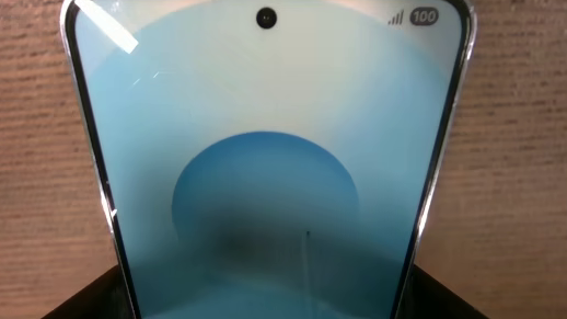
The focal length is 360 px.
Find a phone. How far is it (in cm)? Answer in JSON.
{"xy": [267, 89], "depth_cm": 6.7}
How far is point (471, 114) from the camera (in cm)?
8.1
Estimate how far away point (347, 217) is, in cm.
8.0
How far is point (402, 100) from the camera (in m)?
0.07
